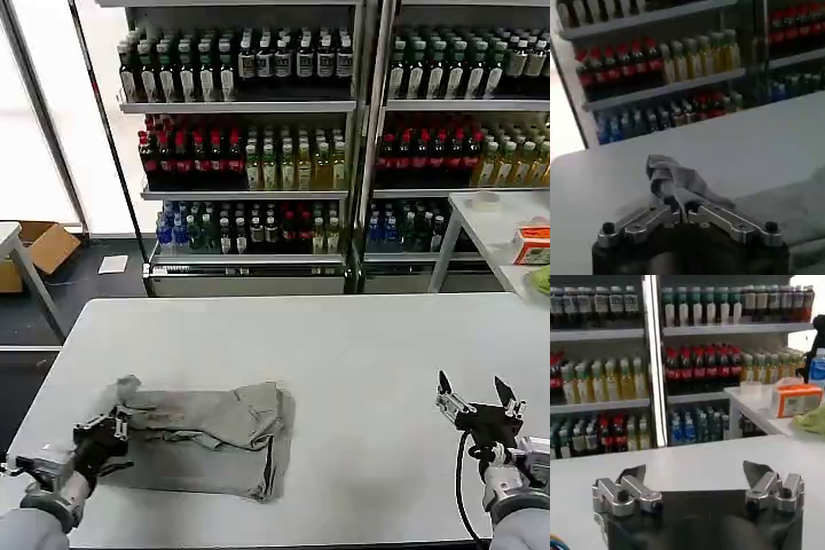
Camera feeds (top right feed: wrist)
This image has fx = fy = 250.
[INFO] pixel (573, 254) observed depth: 0.285 m
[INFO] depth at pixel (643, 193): 0.377 m
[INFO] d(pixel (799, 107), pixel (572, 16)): 1.100 m
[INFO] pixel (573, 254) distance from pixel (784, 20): 1.477 m
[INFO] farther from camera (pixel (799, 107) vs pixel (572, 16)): Pixel (572, 16)
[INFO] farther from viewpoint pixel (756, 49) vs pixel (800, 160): Pixel (756, 49)
